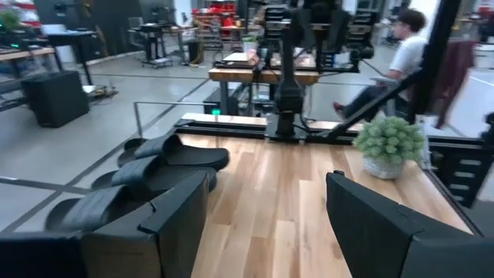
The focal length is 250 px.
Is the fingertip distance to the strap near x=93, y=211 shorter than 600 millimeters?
yes
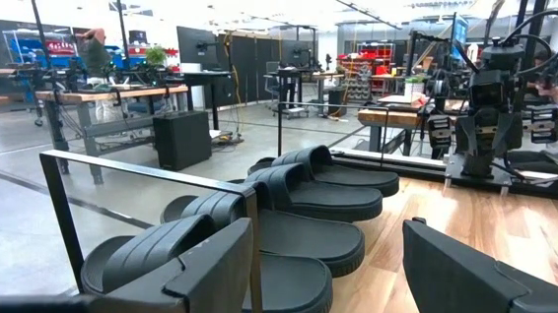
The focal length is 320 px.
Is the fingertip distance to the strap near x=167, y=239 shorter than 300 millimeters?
yes
